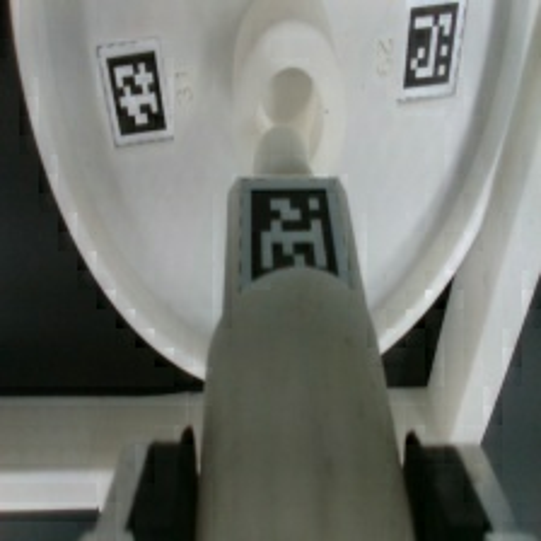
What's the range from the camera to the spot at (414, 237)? That's 209 millimeters.
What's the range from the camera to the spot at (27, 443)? That's 222 millimeters.
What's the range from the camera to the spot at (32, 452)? That's 220 millimeters.
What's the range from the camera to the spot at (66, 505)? That's 221 millimeters.
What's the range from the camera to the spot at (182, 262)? That's 205 millimeters.
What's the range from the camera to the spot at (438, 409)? That's 235 millimeters.
